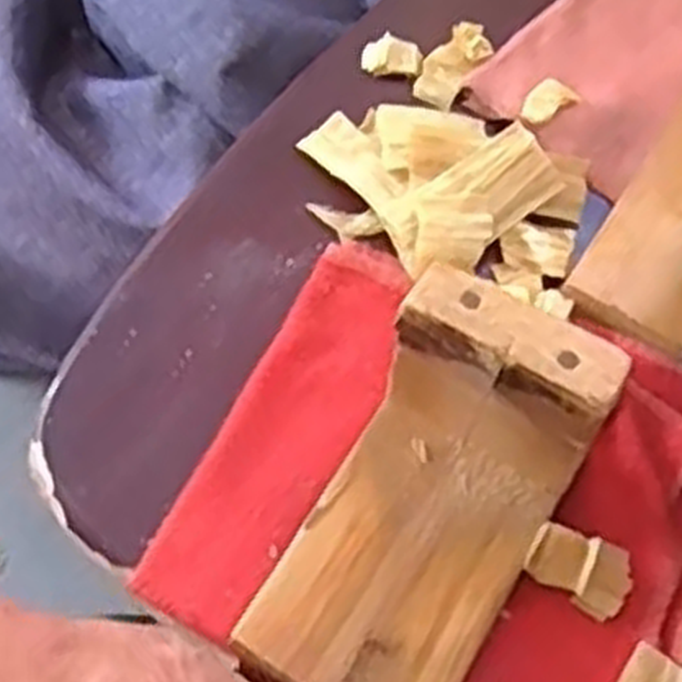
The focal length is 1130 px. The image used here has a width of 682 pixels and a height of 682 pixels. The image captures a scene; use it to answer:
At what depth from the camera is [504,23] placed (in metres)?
0.463

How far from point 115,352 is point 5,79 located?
387mm

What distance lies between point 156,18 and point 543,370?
47.3cm

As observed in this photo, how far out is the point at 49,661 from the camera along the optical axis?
241 mm

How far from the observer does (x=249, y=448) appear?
0.370 meters

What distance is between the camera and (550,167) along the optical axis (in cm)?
42.0

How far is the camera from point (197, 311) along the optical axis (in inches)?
15.73

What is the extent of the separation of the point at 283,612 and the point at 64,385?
4.46 inches

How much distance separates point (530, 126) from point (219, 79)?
0.296 meters

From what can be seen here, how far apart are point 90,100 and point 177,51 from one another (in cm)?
9.9

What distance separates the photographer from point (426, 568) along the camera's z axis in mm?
343

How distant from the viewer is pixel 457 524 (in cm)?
34.9

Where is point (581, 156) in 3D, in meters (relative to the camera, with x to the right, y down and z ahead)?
(0.091, -0.071, 0.432)

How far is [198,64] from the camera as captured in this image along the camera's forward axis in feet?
2.210

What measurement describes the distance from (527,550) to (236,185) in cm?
17.2

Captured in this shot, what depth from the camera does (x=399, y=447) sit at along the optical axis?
1.173 feet

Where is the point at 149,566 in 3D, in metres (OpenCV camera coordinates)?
(-0.059, 0.068, 0.351)

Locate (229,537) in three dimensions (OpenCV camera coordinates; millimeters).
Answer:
(-35, 60, 358)
